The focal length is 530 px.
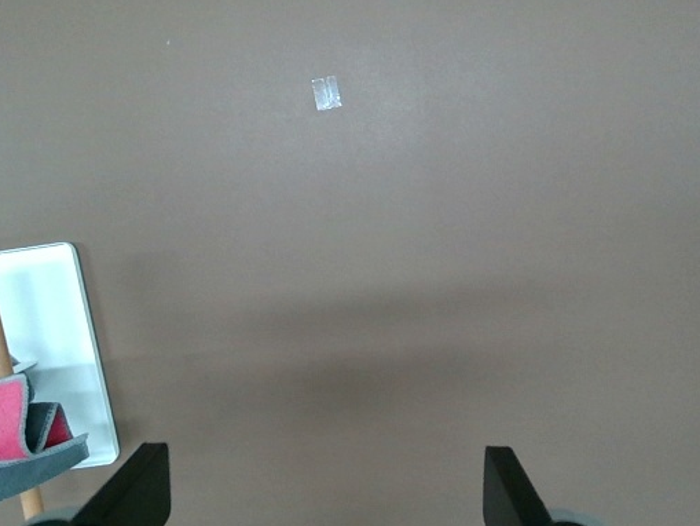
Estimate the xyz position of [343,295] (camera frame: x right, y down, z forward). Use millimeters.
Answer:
(-7, 33, 548)

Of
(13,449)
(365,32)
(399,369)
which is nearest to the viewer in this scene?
(13,449)

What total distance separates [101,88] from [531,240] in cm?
45.5

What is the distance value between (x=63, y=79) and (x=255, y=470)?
448mm

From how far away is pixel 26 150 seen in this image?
54.1 centimetres

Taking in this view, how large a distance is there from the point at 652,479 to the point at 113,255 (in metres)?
0.618

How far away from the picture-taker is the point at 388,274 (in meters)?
0.543

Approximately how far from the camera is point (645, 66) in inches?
19.77

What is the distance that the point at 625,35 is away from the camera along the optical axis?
0.499 m

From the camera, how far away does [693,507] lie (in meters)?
0.566

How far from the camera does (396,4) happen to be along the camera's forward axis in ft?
1.653

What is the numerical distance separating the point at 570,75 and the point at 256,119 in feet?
1.014

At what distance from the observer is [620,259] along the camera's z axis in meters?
0.531

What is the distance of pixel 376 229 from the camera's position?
1.762ft

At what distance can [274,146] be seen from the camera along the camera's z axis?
1.736ft

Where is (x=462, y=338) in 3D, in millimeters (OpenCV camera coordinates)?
(117, 77, 550)

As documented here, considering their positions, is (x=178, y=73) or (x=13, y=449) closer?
(x=13, y=449)

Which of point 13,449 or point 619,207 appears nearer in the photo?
point 13,449

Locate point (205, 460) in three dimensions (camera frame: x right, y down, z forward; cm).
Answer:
(-15.6, 21.3, 58.2)

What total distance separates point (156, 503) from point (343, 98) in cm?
44.0

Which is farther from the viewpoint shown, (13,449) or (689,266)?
(689,266)

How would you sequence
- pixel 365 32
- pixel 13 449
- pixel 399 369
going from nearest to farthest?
1. pixel 13 449
2. pixel 365 32
3. pixel 399 369

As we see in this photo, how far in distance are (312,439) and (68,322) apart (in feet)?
0.936
